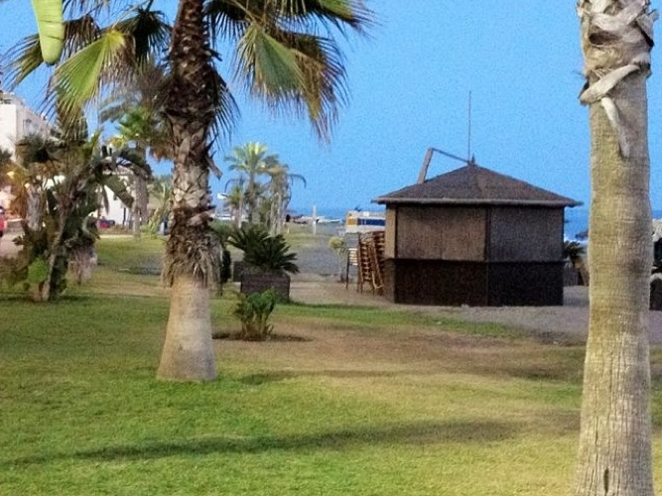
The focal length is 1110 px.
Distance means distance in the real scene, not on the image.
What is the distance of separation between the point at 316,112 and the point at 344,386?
277 cm

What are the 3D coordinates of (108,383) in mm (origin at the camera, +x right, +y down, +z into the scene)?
(-2157, 1314, 10778)

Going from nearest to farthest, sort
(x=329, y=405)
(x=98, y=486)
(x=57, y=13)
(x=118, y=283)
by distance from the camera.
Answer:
(x=98, y=486) → (x=57, y=13) → (x=329, y=405) → (x=118, y=283)

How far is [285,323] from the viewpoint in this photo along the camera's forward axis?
17.5 meters

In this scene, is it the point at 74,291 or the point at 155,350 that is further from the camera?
the point at 74,291

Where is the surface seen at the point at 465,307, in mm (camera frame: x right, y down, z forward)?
(2776, 1214, 22801)

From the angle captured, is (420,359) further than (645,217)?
Yes

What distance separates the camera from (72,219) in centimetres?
2041

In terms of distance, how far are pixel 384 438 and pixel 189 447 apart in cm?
152

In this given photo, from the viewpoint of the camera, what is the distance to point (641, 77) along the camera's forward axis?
15.8 ft

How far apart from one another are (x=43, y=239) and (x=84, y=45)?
385 inches

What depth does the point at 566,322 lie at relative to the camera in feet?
63.9

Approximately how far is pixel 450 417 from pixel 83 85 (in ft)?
14.2

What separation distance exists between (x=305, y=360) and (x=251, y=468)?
19.5 feet

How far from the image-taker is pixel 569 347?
1593 cm

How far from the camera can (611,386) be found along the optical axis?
15.7 ft

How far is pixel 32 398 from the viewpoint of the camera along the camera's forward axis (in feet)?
32.6

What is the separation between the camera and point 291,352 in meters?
13.9

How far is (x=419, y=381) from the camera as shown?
1189cm

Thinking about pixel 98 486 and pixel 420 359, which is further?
pixel 420 359

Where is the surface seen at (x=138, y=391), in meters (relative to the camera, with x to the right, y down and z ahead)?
(-1.79, 1.33, 10.31)

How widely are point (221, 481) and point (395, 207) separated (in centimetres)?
1687

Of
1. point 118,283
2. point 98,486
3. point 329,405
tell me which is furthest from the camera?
point 118,283
